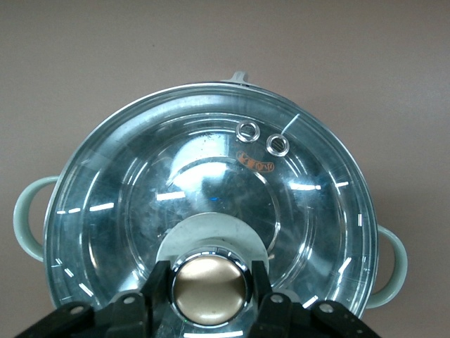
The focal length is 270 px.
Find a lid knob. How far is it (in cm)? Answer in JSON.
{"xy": [211, 289], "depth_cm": 13.9}
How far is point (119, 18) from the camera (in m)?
0.317
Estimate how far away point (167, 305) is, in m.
0.154
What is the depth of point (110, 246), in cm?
23.1
